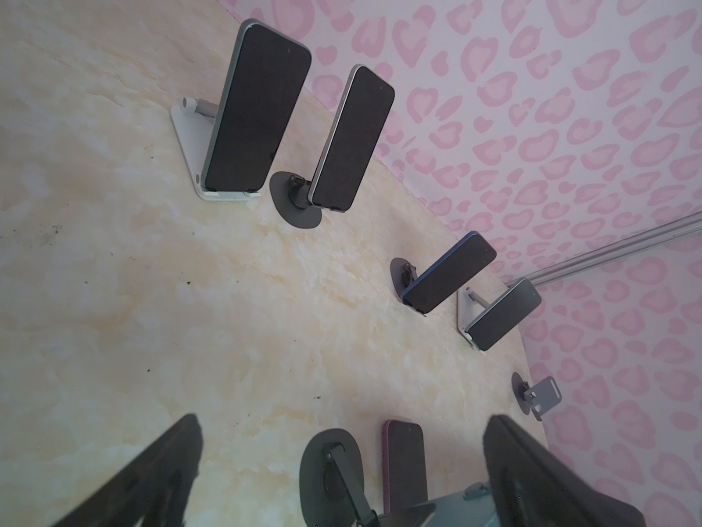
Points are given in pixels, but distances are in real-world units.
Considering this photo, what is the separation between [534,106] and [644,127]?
0.220 m

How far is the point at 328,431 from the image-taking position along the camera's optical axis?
0.308m

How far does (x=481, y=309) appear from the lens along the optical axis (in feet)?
2.237

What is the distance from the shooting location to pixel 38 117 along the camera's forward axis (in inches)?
8.99

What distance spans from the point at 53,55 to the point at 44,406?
0.278 meters

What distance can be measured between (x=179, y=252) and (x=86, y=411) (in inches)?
5.07

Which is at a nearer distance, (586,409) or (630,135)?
(630,135)

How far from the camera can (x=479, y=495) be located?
222 millimetres

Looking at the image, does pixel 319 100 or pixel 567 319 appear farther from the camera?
pixel 567 319

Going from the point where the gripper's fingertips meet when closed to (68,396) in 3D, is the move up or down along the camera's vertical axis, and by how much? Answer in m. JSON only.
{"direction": "down", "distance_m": 0.030}

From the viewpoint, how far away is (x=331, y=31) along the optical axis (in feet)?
1.633

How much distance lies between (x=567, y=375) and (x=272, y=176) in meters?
0.865

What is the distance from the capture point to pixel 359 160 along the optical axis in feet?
1.182

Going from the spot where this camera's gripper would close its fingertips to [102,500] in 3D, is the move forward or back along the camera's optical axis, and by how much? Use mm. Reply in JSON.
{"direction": "back", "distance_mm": 35}

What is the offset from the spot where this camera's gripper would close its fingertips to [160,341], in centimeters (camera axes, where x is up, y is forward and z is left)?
(-0.8, 13.8, 14.9)

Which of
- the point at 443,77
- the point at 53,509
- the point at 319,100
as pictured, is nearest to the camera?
the point at 53,509

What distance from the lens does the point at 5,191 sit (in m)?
0.199

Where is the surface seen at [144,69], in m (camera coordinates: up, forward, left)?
(0.197, 0.313, 0.224)

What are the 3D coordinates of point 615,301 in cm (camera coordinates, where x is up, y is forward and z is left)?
(-9.1, 77.6, -67.8)

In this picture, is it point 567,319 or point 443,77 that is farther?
point 567,319

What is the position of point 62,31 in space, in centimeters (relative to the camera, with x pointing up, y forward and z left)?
(20.3, 26.6, 27.0)

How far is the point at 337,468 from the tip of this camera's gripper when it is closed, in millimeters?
229

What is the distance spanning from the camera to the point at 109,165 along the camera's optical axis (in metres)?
0.252

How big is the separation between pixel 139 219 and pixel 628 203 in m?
0.960

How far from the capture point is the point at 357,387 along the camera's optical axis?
35.8cm

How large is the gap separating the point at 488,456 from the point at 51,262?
11.19 inches

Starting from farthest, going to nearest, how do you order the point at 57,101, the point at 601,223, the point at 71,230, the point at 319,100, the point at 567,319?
the point at 567,319, the point at 601,223, the point at 319,100, the point at 57,101, the point at 71,230
